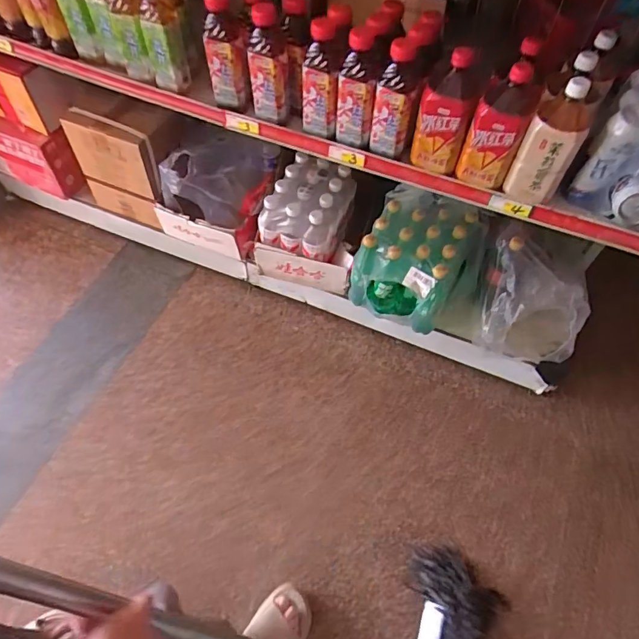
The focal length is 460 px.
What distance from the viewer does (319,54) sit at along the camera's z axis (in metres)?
0.771

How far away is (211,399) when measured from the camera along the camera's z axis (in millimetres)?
1214

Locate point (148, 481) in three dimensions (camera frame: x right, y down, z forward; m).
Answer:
(-0.411, 0.392, 1.104)

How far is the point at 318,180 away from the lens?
1123 mm

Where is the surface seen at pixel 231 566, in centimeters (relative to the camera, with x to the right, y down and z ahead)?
(-19.7, 55.5, 101.4)

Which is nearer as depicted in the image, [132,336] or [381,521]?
[381,521]

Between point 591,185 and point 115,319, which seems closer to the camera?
point 591,185

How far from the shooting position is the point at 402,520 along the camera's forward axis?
1.051 metres

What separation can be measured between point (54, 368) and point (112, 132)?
63.1 cm

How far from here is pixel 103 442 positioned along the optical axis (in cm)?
115.3

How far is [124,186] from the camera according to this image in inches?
49.39

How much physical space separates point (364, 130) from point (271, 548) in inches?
35.76

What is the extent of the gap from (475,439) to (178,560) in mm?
762

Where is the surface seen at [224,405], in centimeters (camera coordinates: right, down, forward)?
(-25.0, 22.6, 120.4)

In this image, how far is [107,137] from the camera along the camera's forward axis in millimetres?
1141

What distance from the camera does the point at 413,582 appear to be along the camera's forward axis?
972mm

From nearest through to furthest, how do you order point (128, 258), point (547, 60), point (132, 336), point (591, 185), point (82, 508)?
point (591, 185) < point (547, 60) < point (82, 508) < point (132, 336) < point (128, 258)

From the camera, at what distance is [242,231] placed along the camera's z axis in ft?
3.932

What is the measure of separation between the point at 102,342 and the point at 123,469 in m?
0.360

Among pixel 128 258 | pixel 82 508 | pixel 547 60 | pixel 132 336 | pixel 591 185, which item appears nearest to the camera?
pixel 591 185

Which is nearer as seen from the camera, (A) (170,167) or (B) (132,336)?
(A) (170,167)

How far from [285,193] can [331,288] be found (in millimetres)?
260

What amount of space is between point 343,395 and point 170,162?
2.339ft
